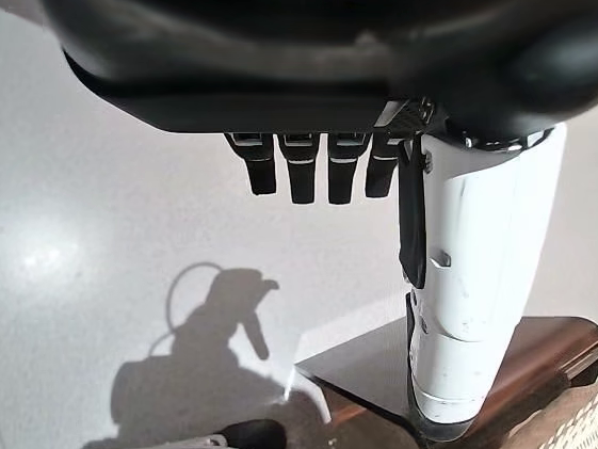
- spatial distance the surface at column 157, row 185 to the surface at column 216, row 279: 8.4 in
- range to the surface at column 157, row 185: 26.5 in
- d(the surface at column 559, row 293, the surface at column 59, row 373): 41.8 in
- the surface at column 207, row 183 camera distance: 27.5 in
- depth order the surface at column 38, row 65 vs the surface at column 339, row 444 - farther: the surface at column 38, row 65
